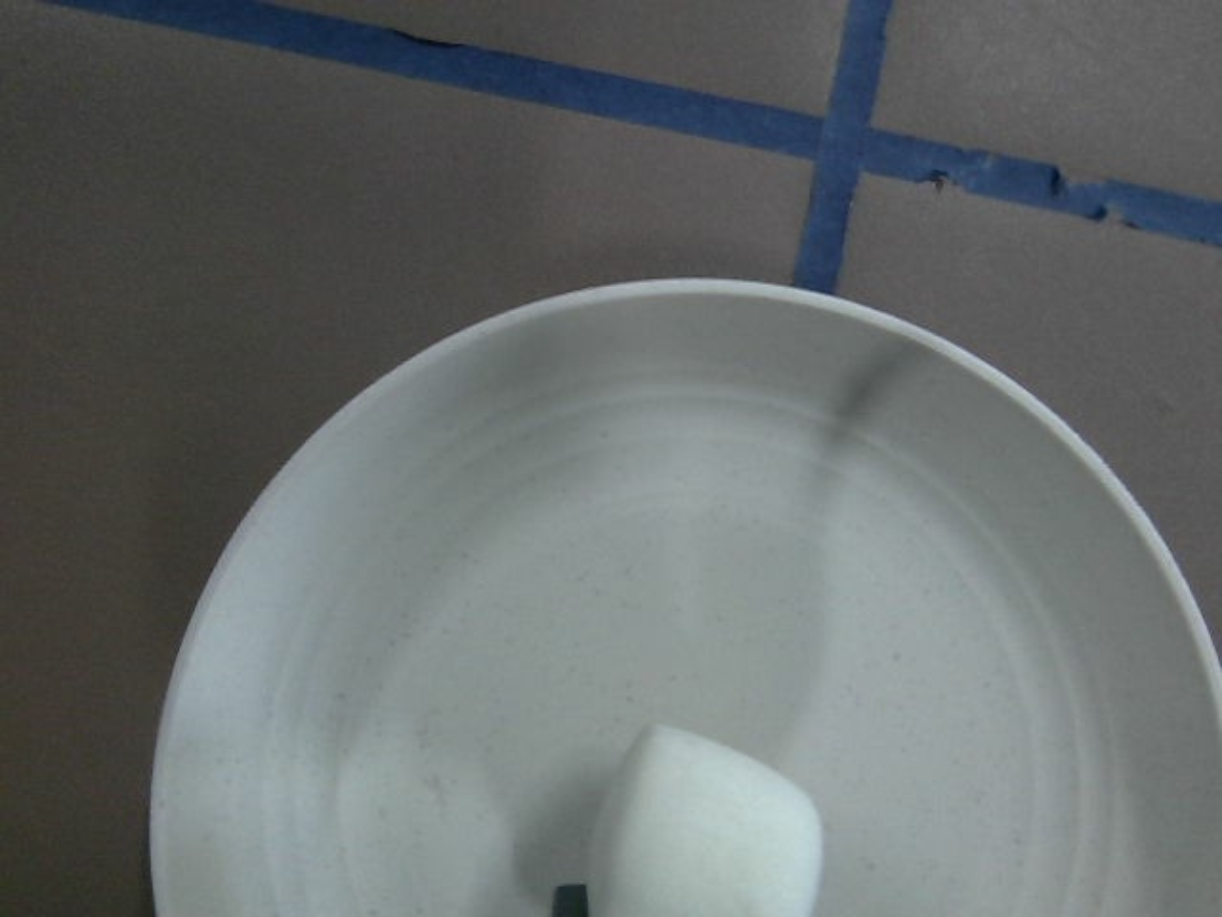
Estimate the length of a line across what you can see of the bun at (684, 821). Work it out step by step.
True size ≈ 3.8 cm
Endpoints: (596, 821), (820, 821)
Apparent size = 820 - 596 = 224 px
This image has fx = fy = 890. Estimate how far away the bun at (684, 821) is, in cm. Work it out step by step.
Distance from the camera = focal length · true size / apparent size = 890 · 3.8 / 224 = 15.1 cm
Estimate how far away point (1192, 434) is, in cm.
19.2
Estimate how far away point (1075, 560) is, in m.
0.175
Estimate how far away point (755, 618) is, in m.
0.188
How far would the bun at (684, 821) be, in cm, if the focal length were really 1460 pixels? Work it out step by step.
Distance from the camera = focal length · true size / apparent size = 1460 · 3.8 / 224 = 24.8 cm
